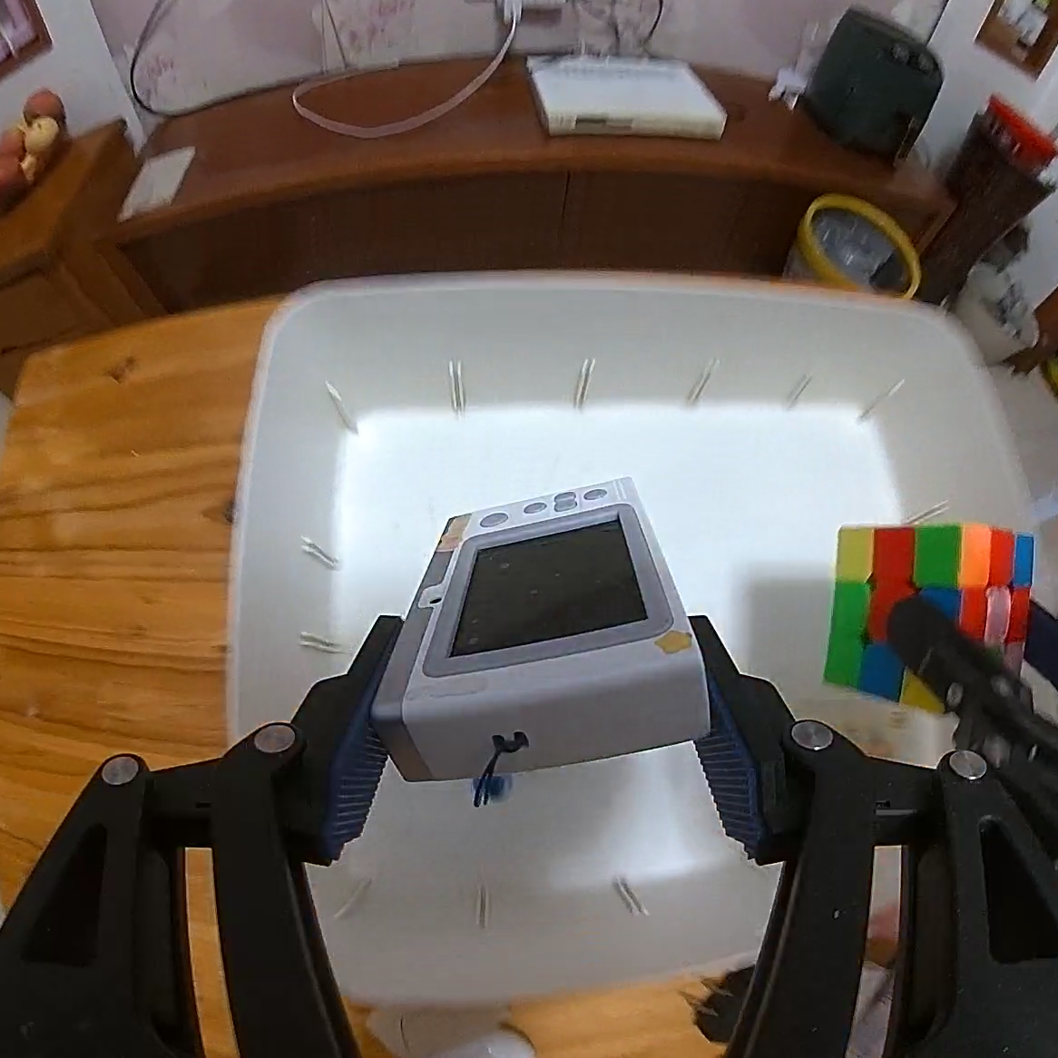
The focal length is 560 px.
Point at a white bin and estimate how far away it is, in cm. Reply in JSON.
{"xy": [629, 315], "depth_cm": 21.1}
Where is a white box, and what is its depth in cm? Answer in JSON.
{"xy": [624, 97], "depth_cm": 77.2}
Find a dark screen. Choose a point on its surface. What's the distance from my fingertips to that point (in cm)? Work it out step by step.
Where the fingertips would meet: pixel (538, 631), depth ≈ 13.1 cm
Dark screen: pixel (547, 605), depth ≈ 10.4 cm
Forward = object depth - fingertip depth = 10.4 - 13.1 = -2.7 cm
Right of the fingertips ≈ 0.2 cm
Down from the fingertips ≈ -1.2 cm
Distance = √(forward² + right² + down²) = √((-2.7)² + 0.2² + (-1.2)²) = 3.0 cm
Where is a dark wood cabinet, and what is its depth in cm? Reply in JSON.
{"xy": [447, 179], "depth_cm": 78.1}
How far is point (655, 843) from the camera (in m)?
0.20
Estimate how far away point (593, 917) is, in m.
0.16
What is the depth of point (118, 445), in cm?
24.6
